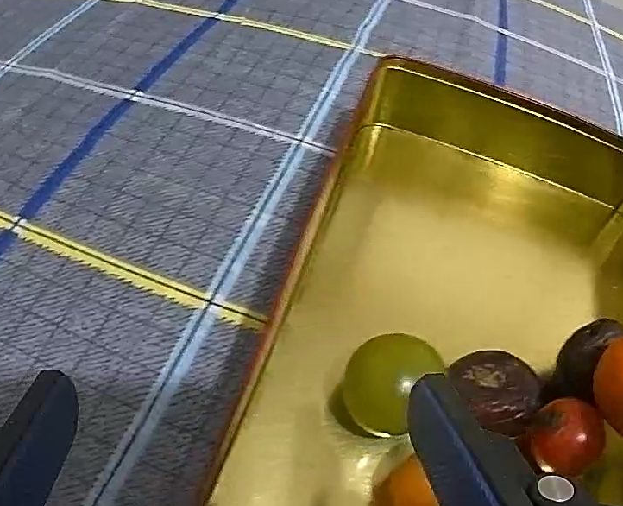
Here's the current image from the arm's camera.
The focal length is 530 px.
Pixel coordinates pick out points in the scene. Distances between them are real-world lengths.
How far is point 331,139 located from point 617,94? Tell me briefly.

I'd say 26.9 cm.

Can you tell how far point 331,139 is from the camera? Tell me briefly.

28.3 cm.

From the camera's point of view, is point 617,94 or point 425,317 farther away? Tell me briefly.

Point 617,94 is deeper.

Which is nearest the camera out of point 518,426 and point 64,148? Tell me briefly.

Point 518,426 is closer.

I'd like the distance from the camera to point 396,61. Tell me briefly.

Maybe 25.6 cm.

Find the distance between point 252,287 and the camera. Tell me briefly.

Maybe 22.2 cm.

